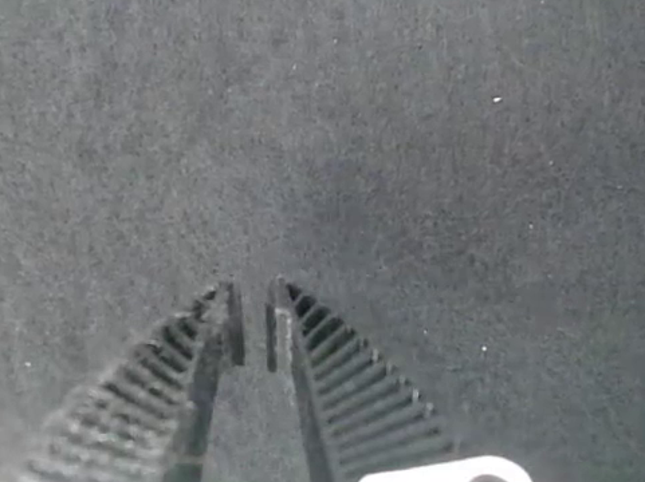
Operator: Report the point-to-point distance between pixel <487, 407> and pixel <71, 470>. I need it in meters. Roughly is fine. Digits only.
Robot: 0.11
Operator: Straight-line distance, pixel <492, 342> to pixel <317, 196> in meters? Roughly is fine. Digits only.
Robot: 0.06
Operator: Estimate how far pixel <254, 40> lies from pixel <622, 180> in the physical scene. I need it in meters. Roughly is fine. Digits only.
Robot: 0.10
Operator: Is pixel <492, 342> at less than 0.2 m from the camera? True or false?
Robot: True
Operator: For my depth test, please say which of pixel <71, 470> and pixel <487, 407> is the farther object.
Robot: pixel <487, 407>
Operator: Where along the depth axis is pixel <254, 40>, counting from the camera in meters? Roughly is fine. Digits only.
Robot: 0.15
